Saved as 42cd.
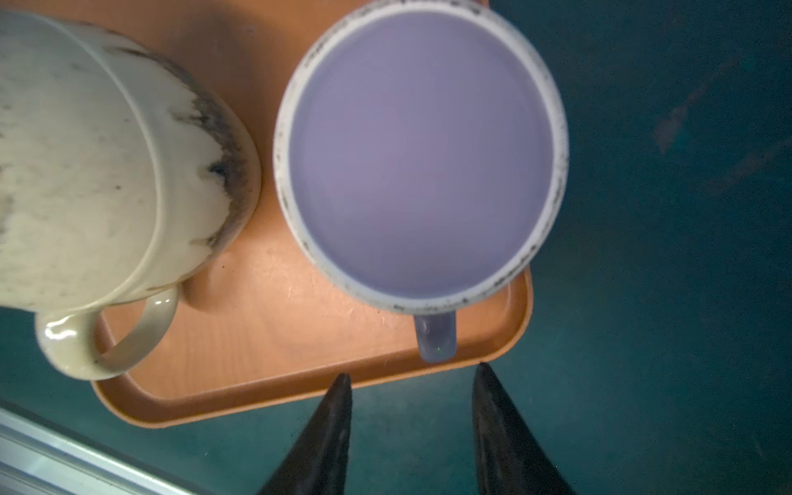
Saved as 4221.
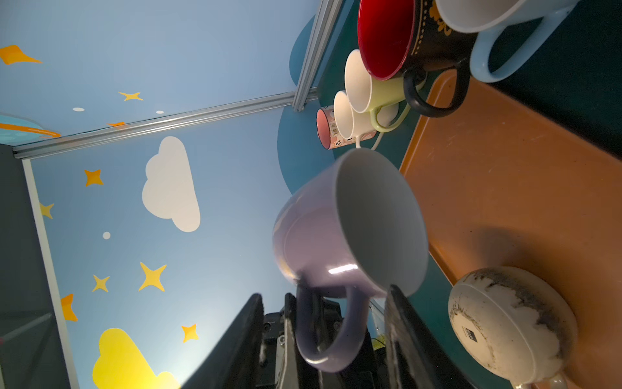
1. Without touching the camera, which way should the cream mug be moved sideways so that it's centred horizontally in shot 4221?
left
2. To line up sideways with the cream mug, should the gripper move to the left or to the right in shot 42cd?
left
